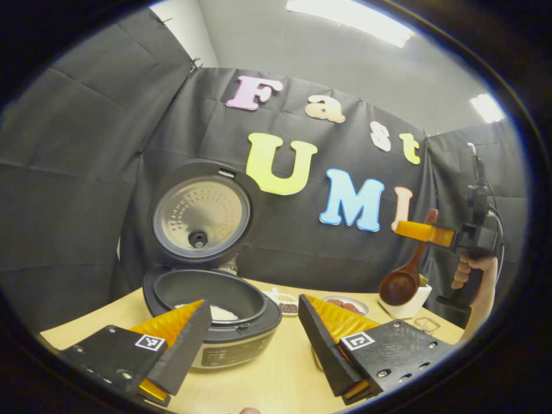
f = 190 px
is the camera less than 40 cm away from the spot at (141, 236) no
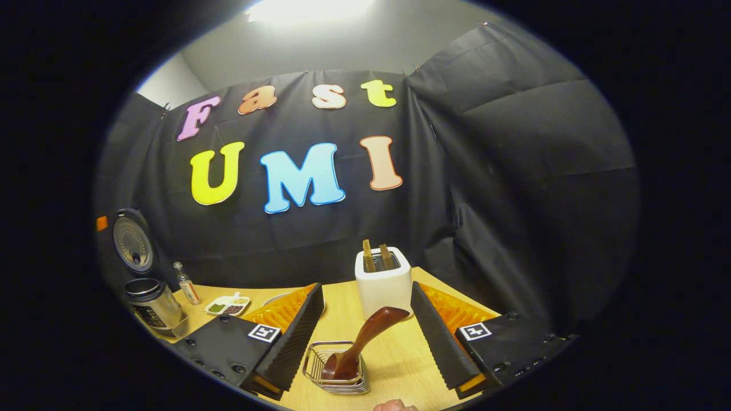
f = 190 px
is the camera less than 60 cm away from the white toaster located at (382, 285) yes
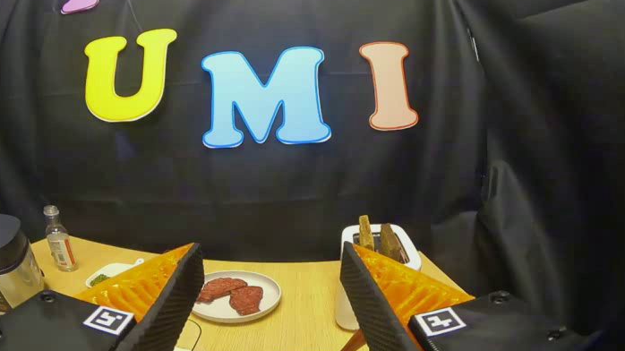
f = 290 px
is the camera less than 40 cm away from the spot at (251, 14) no
